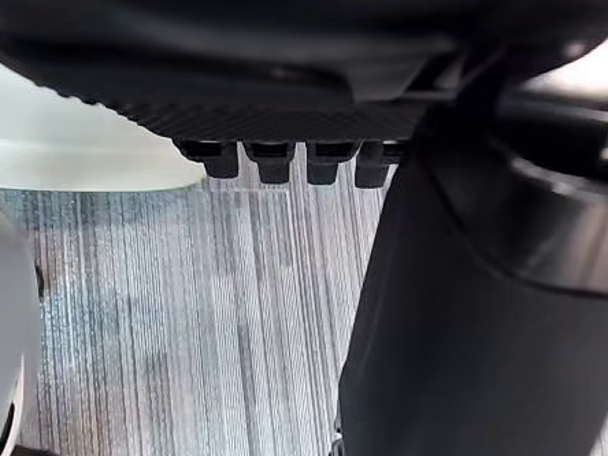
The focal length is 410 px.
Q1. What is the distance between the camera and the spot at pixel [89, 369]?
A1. Approx. 52.8 centimeters.

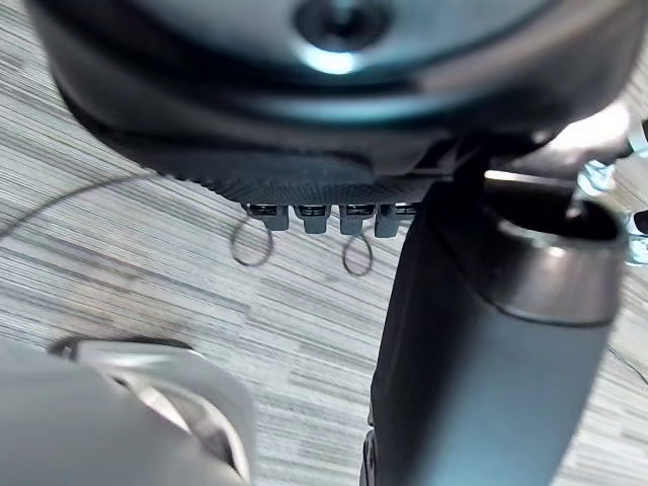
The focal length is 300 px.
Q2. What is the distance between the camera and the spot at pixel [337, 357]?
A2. Approx. 71.1 centimeters.

